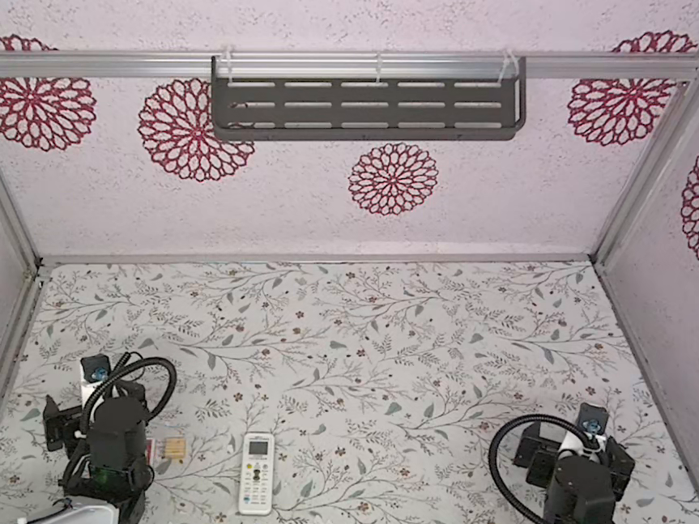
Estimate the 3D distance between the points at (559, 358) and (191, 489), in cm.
68.0
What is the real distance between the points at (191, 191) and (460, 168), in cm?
51.0
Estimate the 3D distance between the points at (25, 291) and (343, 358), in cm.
67.7
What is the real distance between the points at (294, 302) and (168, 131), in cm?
38.8
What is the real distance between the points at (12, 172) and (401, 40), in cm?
72.4
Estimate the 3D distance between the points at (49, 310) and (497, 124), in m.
0.867
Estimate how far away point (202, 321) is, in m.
1.130
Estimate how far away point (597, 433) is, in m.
0.731
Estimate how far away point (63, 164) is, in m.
1.105
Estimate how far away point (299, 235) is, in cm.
125.4
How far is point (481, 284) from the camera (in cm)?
120.1
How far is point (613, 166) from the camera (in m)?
1.125
